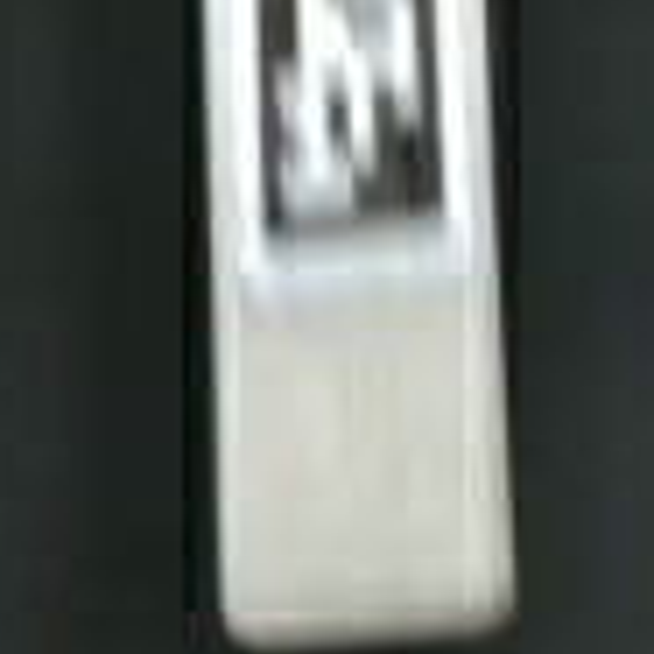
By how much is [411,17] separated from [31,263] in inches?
2.31

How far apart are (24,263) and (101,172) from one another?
0.041 feet

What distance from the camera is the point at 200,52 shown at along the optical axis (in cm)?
15.3

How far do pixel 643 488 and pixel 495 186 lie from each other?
0.097 ft

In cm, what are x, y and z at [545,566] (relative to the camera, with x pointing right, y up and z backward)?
(2.8, -1.7, -14.4)

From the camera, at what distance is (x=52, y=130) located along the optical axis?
152 millimetres

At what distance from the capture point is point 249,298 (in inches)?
4.62

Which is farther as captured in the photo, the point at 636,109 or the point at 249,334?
the point at 636,109

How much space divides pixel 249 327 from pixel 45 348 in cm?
4.3

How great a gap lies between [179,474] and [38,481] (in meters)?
0.02

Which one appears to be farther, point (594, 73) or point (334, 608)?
point (594, 73)

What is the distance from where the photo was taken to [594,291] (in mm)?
148

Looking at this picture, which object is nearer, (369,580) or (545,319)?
(369,580)

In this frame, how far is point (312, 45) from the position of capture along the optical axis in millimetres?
121

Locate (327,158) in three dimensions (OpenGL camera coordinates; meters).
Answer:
(0.000, 0.010, -0.119)

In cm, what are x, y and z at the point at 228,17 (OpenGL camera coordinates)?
(-1.1, 1.9, -12.2)

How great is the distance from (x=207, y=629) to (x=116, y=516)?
0.01 m

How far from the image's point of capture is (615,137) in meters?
0.15

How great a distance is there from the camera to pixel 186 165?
15.1cm

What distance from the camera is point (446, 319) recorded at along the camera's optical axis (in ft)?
0.38

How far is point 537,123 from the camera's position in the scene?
0.15 m
